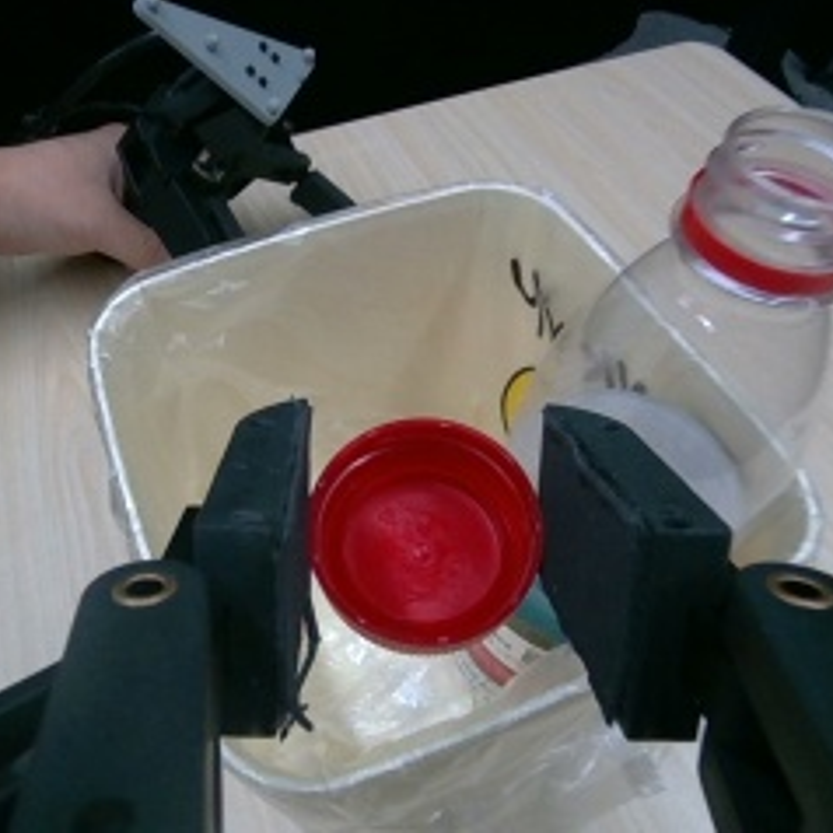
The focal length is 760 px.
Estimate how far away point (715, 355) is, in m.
0.138
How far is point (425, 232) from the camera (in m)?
0.261
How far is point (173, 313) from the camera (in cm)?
23.9
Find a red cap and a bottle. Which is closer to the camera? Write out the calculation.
Red cap: at (425, 530), depth: about 10.3 cm
Bottle: at (740, 323), depth: about 13.4 cm
Compare the depths: 10.3 < 13.4
Answer: red cap
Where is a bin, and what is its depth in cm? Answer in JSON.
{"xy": [145, 344], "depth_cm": 23.3}
